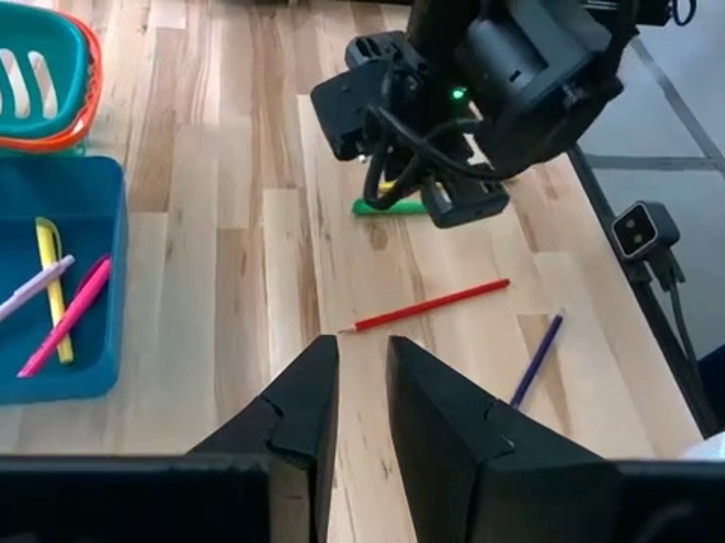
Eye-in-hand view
Question: If you kept only the pixel columns with index above width / 2, would the pink marker near <91, 285> still be visible?
(A) yes (B) no
Answer: B

Question: If the camera pans left, does the lilac pen near <35, 285> leave the frame later or earlier than whatever is at the centre right now?
(A) later (B) earlier
Answer: A

Question: After a horizontal flip of this photo, the gripper would be on which side of the pink marker near <91, 285>: left or right?
(A) left (B) right
Answer: A

